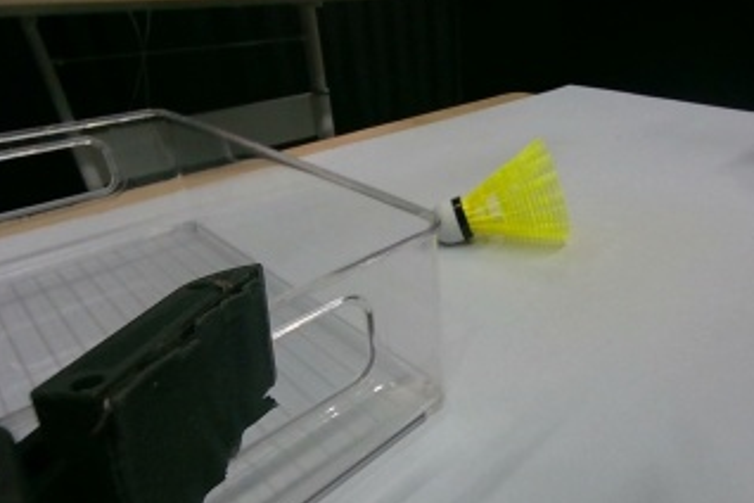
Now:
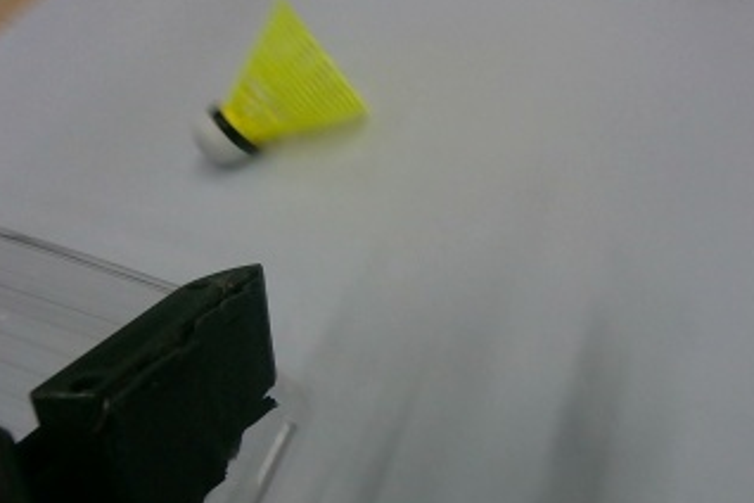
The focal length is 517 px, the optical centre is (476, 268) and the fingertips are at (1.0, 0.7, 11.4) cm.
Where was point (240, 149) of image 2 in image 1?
[461, 234]
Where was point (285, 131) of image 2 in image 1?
[499, 232]
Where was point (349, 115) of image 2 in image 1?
[554, 237]
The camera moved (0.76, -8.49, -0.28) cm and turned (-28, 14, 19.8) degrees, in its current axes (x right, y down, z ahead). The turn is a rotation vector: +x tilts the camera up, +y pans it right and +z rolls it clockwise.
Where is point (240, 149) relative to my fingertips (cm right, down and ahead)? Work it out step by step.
Same point in image 1: (461, 234)
Lens distortion: small
Corrected for the turn = (461, 234) rotated by (28, -14, -19.8) degrees = (253, -21)
Shift in y = -21 - 149 = -170 px
Pixels from centre = -21 - 268 = -289 px
Depth = (focal length * move down - pixels from centre * move ahead) / shift = (517 * (-8.49) - (-289) * (-0.28)) / (-170) = (-4389.33 - 80.92) / (-170) = -4470.25 / (-170) = 26.3 cm
Right of the camera = (x - centre x) * depth / focal length = (240 - 476) * 26.3 / 517 = -12.0 cm
Down from the camera = (y - centre y) * depth / focal length = (149 - 268) * 26.3 / 517 = -6.1 cm
Offset = (right, down, depth) - fingertips = (-12.0, -6.1, 26.3) - (1.0, 0.7, 11.4) = (-13.0, -6.8, 14.9) cm
Is that point where the fingertips would close? no
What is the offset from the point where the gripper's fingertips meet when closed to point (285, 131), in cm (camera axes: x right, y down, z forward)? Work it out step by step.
Same point in image 1: (499, 232)
Lens distortion: small
Corrected for the turn = (499, 232) rotated by (28, -14, -19.8) degrees = (297, -37)
Shift in y = -37 - 131 = -168 px
Pixels from centre = -37 - 268 = -305 px
Depth = (focal length * move down - pixels from centre * move ahead) / shift = (517 * (-8.49) - (-305) * (-0.28)) / (-168) = (-4389.33 - 85.4) / (-168) = -4474.73 / (-168) = 26.6 cm
Right of the camera = (x - centre x) * depth / focal length = (285 - 476) * 26.6 / 517 = -9.8 cm
Down from the camera = (y - centre y) * depth / focal length = (131 - 268) * 26.6 / 517 = -7.0 cm
Offset = (right, down, depth) - fingertips = (-9.8, -7.0, 26.6) - (1.0, 0.7, 11.4) = (-10.8, -7.7, 15.2) cm
Is that point where the fingertips would close? no
